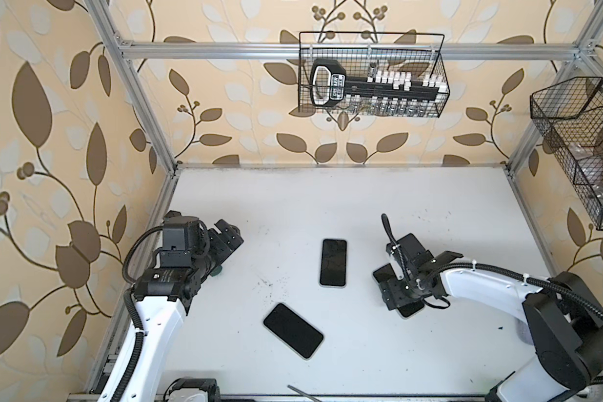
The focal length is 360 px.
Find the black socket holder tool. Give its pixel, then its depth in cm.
(385, 92), 84.6 cm
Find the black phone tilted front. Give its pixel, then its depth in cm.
(296, 332), 86.9 cm
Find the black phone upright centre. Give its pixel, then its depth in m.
(333, 261), 0.987 m
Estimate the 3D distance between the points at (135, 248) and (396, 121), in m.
0.810
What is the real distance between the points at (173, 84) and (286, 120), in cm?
33.8
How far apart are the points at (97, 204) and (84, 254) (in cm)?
12.3
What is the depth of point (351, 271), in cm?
97.8
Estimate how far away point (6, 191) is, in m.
0.629
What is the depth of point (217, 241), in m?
0.714
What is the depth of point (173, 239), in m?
0.588
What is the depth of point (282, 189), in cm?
120.8
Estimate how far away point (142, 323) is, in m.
0.491
